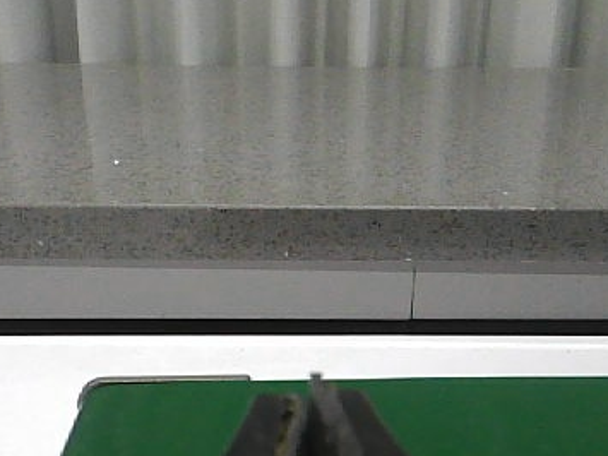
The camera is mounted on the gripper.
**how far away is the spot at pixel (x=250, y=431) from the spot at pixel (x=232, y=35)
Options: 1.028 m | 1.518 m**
1.028 m

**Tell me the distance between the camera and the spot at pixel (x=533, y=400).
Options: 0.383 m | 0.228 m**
0.383 m

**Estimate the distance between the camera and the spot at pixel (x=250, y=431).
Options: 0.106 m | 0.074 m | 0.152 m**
0.106 m

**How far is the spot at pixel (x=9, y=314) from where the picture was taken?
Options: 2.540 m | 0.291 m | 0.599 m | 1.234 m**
0.599 m

